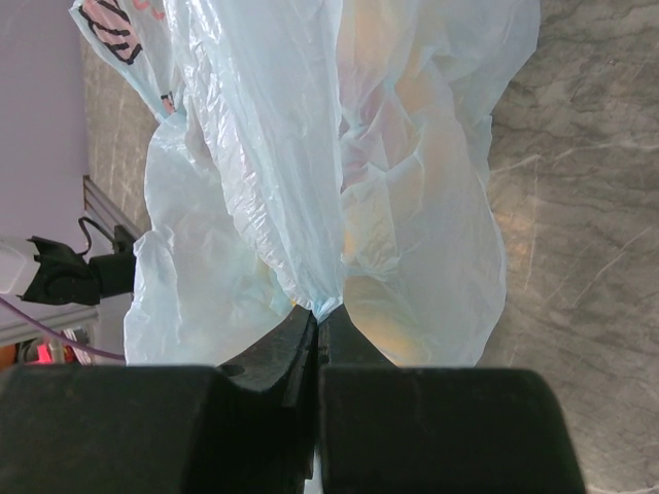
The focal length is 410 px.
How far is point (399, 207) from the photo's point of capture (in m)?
0.191

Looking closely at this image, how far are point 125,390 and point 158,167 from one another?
0.777 ft

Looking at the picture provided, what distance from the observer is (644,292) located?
0.574 ft

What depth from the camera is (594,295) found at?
189 millimetres

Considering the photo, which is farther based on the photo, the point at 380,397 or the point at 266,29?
the point at 266,29

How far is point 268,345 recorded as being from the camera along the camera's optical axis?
3.56 inches

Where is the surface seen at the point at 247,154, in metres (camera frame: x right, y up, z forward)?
(-0.029, 0.029, 0.132)

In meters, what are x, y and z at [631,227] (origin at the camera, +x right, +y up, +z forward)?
(0.128, 0.007, 0.174)

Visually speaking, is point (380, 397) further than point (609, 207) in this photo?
No

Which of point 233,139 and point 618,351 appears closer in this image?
point 233,139

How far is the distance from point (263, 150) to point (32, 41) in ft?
2.427

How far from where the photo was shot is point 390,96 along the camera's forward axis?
191 millimetres

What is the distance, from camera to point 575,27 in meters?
0.177

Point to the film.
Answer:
(340, 185)

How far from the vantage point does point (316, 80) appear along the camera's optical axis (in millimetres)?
123

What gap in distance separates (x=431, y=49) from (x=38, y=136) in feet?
2.474

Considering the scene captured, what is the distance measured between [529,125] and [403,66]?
68 millimetres

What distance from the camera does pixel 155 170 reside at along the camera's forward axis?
0.800 feet
